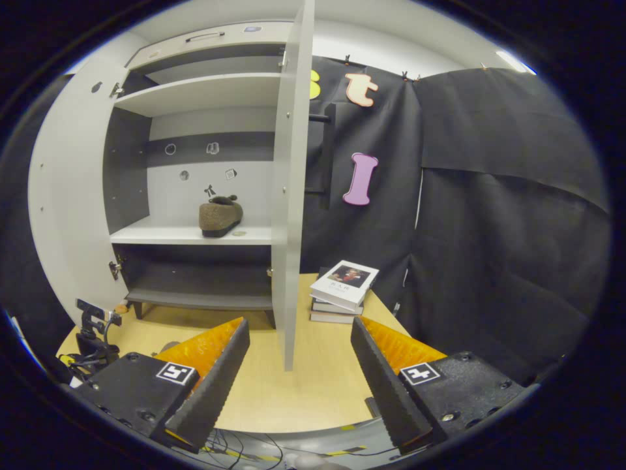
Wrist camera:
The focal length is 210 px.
Depth to the point at x=428, y=262, please. (in mm)
Answer:
1046 millimetres
From the camera, how far is the point at x=164, y=119? (in mm)
Answer:
504 millimetres
Please tell me the depth of the point at x=220, y=265 as seen from the camera. (in mm)
Answer:
658 millimetres
From the camera, how far is the point at x=194, y=232? (in mm)
Answer:
482 millimetres
how far the point at x=389, y=217 from the point at x=220, y=265
(in mm)
Answer:
891 millimetres
Checking: how far is the point at x=202, y=184 from my camera right now? (in mm)
Answer:
637 millimetres
